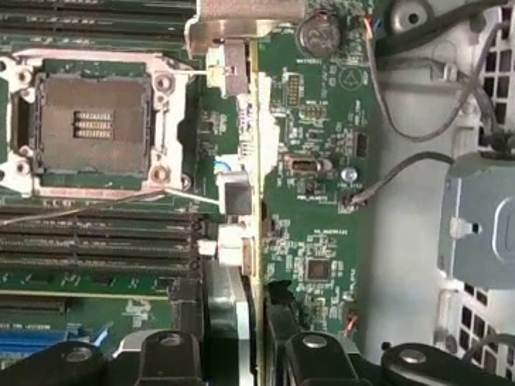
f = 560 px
What's the z-distance of the CPU socket near 91,126 from the camera? Use cm. Round it.
About 29 cm.

What is the direct line distance between the motherboard near 316,143 and the CPU socket near 91,126? Use cm. Round it.
About 12 cm.

How much jaw opening does the CPU socket near 91,126 require? Use cm. Round it.
About 9 cm.

